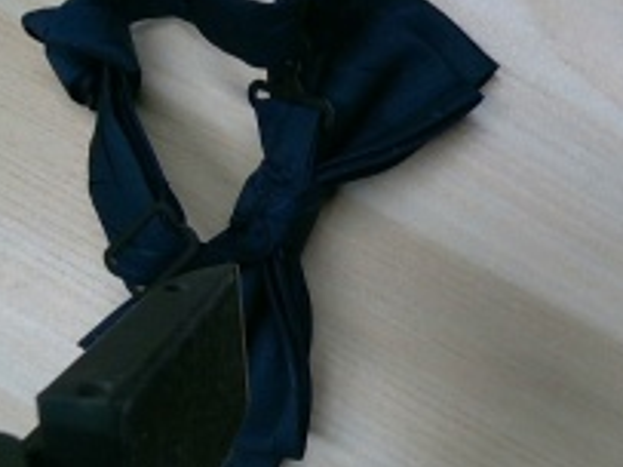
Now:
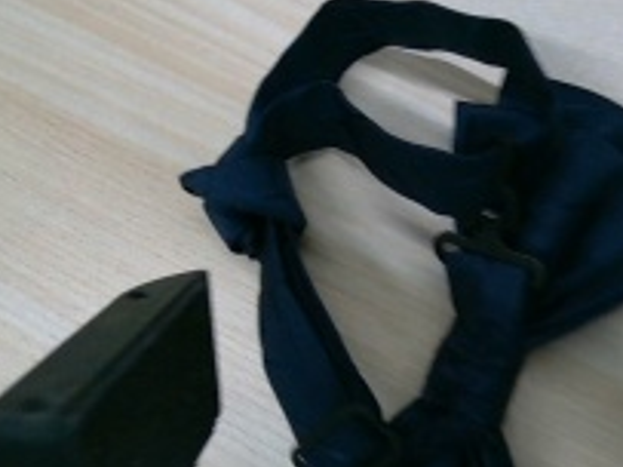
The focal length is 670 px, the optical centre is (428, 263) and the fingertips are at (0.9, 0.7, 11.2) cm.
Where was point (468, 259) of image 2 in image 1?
[274, 104]
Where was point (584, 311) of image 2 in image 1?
[371, 154]
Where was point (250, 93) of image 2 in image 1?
out of view
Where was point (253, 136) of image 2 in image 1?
out of view
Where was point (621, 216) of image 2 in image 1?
[410, 82]
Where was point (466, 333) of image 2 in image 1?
[269, 166]
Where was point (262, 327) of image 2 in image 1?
[92, 162]
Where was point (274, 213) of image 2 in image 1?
[110, 58]
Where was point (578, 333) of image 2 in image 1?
[369, 180]
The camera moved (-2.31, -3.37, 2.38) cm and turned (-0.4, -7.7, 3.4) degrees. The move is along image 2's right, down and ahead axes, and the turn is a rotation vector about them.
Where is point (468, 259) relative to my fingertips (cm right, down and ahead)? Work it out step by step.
Same point in image 1: (274, 104)
Lens distortion: small
Without the rotation = (274, 104) rotated by (0.4, 7.7, -3.4) degrees = (357, 109)
Parallax in y = 109 − 259 = -150 px
Pixels from centre = 109 − 263 = -154 px
Depth = (focal length × move down − pixels from centre × move ahead) / parallax = (670 × (-3.37) − (-154) × 2.38) / (-150) = (-2257.9 − (-366.52)) / (-150) = -1891.38 / (-150) = 12.6 cm
Right of the camera = (x − centre x) × depth / focal length = (468 − 428) × 12.6 / 670 = 0.8 cm
Down from the camera = (y − centre y) × depth / focal length = (259 − 263) × 12.6 / 670 = -0.1 cm
From the fingertips = (right, down, depth) − fingertips = (0.8, -0.1, 12.6) − (0.9, 0.7, 11.2) = (-0.1, -0.8, 1.4) cm
Would closing now pinch that exact spot? no
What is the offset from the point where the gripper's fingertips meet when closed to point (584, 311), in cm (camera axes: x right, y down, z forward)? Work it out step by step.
Same point in image 1: (371, 154)
Lens distortion: small
Without the rotation = (371, 154) rotated by (0.4, 7.7, -3.4) degrees = (455, 150)
Parallax in y = 150 − 311 = -161 px
Pixels from centre = 150 − 263 = -113 px
Depth = (focal length × move down − pixels from centre × move ahead) / parallax = (670 × (-3.37) − (-113) × 2.38) / (-161) = (-2257.9 − (-268.94)) / (-161) = -1988.96 / (-161) = 12.4 cm
Right of the camera = (x − centre x) × depth / focal length = (584 − 428) × 12.4 / 670 = 2.9 cm
Down from the camera = (y − centre y) × depth / focal length = (311 − 263) × 12.4 / 670 = 0.9 cm
From the fingertips = (right, down, depth) − fingertips = (2.9, 0.9, 12.4) − (0.9, 0.7, 11.2) = (2.0, 0.2, 1.2) cm
Would closing now pinch that exact spot? maybe
